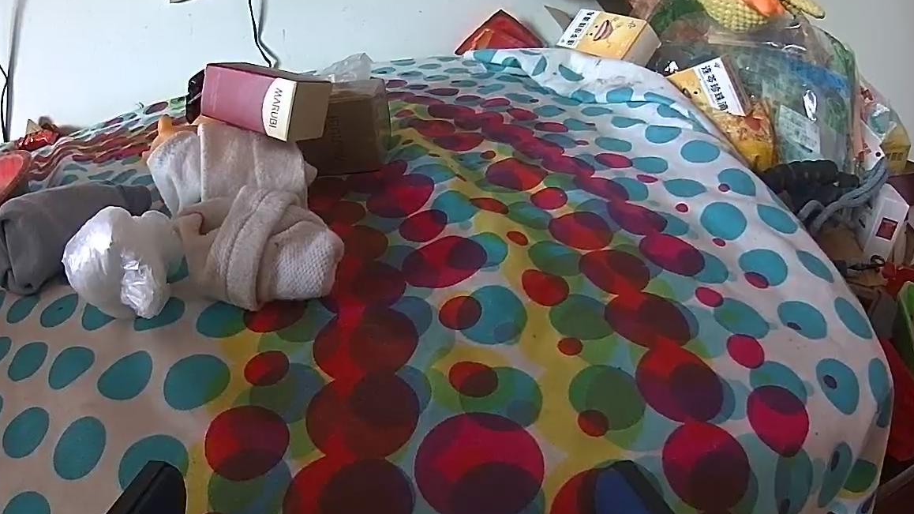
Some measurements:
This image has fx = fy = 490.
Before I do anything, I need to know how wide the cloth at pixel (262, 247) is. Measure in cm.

Close to 5.3 centimeters.

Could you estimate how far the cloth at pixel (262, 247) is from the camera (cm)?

Maybe 16.3 centimeters.

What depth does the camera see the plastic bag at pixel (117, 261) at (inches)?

Its depth is about 5.9 inches.

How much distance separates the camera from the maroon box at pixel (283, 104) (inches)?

7.6 inches or so.

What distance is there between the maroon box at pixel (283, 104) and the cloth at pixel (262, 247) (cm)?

Estimated: 7.6 centimeters.

